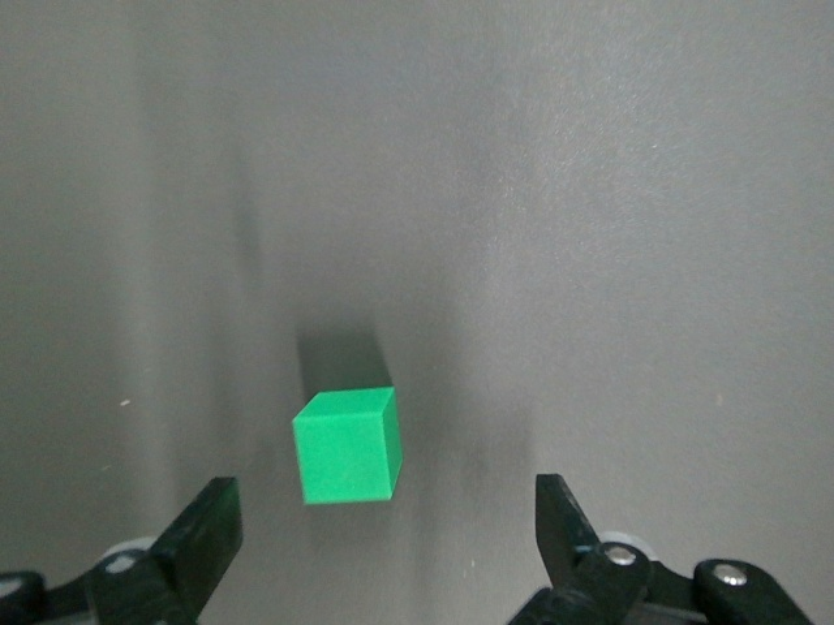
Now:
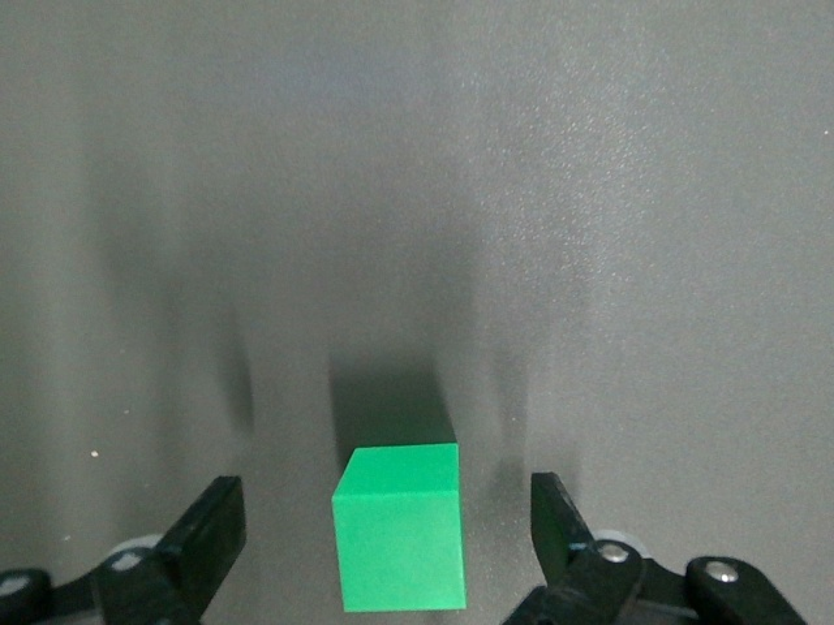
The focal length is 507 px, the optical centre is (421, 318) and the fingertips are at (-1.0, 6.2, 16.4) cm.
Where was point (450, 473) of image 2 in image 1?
[382, 402]
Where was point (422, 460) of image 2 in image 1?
[365, 396]
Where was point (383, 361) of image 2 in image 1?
[336, 326]
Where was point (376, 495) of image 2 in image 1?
[326, 417]
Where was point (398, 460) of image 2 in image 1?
[346, 398]
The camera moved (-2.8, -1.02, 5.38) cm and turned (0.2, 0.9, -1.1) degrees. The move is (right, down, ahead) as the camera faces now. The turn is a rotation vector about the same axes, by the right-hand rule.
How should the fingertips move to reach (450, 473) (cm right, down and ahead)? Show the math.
Match in image 1: (382, 402)
Lens distortion: small
With the camera's turn undone = (382, 402) rotated by (-0.2, -0.9, 1.1) degrees = (372, 403)
Parallax in x = 372 - 450 = -78 px
Pixels from centre = 372 - 421 = -49 px
Depth = (focal length × move right - pixels from centre × move ahead) / parallax = (507 × (-2.8) - (-49) × 5.38) / (-78) = (-1419.6 - (-263.62)) / (-78) = -1155.98 / (-78) = 14.8 cm
Right of the camera = (x - centre x) × depth / focal length = (450 - 421) × 14.8 / 507 = 0.8 cm
Down from the camera = (y - centre y) × depth / focal length = (473 - 318) × 14.8 / 507 = 4.5 cm
Offset = (right, down, depth) - fingertips = (0.8, 4.5, 14.8) - (-1.0, 6.2, 16.4) = (1.8, -1.7, -1.6) cm
Would the fingertips close on that exact spot? maybe
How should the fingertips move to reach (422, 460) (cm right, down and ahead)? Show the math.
Match in image 1: (365, 396)
Lens distortion: small
With the camera's turn undone = (365, 396) rotated by (-0.2, -0.9, 1.1) degrees = (355, 397)
Parallax in x = 355 - 422 = -67 px
Pixels from centre = 355 - 421 = -66 px
Depth = (focal length × move right - pixels from centre × move ahead) / parallax = (507 × (-2.8) - (-66) × 5.38) / (-67) = (-1419.6 - (-355.08)) / (-67) = -1064.52 / (-67) = 15.9 cm
Right of the camera = (x - centre x) × depth / focal length = (422 - 421) × 15.9 / 507 = 0.0 cm
Down from the camera = (y - centre y) × depth / focal length = (460 - 318) × 15.9 / 507 = 4.5 cm
Offset = (right, down, depth) - fingertips = (0.0, 4.5, 15.9) - (-1.0, 6.2, 16.4) = (1.0, -1.7, -0.5) cm
Would the fingertips close on that exact spot? maybe
